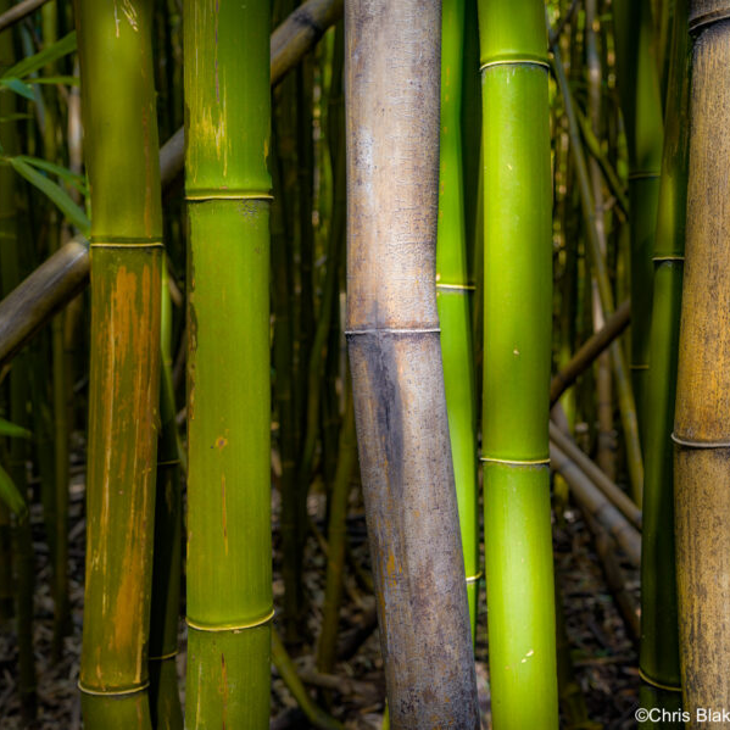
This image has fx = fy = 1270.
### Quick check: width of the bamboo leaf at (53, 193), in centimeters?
Best guess: 1.8 centimeters.

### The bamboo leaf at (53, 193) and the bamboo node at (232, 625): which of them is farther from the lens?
The bamboo leaf.

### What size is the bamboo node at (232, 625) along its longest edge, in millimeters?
73 millimeters, roughly.

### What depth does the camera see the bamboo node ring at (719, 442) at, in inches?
Close to 41.6 inches.

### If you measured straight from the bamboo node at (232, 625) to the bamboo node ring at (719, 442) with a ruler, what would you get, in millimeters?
About 445 millimeters, straight-line.

